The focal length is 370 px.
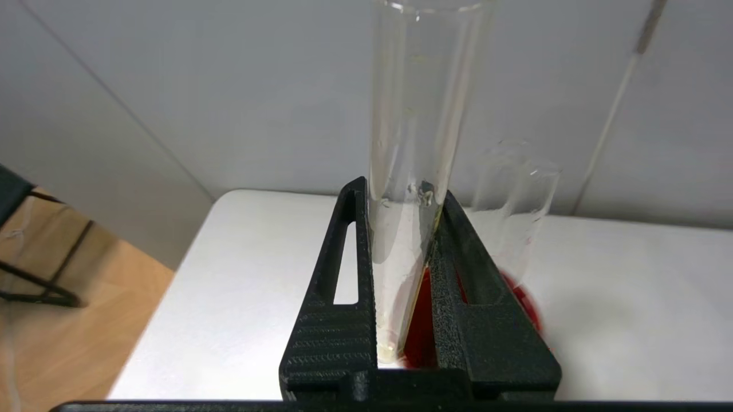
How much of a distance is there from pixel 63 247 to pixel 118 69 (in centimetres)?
182.3

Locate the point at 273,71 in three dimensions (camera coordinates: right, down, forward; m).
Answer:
(-0.068, -0.100, 0.279)

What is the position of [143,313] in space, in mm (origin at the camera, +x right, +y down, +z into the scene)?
(-815, 409, 1361)

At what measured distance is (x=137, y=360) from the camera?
35.0 cm

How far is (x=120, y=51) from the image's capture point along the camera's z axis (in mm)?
296

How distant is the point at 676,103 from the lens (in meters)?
0.225

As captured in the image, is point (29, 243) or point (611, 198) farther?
point (29, 243)

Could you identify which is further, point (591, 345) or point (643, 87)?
point (591, 345)

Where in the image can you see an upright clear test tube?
(420, 114)

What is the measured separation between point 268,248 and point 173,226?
32.6cm

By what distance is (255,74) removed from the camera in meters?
0.285

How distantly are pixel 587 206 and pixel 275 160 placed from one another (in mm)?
298

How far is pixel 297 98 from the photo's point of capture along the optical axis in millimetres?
297

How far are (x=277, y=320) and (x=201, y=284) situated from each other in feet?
0.333

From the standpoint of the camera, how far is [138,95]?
0.340m

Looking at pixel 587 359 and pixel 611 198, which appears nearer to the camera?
pixel 587 359

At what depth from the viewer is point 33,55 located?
324mm

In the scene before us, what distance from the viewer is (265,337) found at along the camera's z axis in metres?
0.333
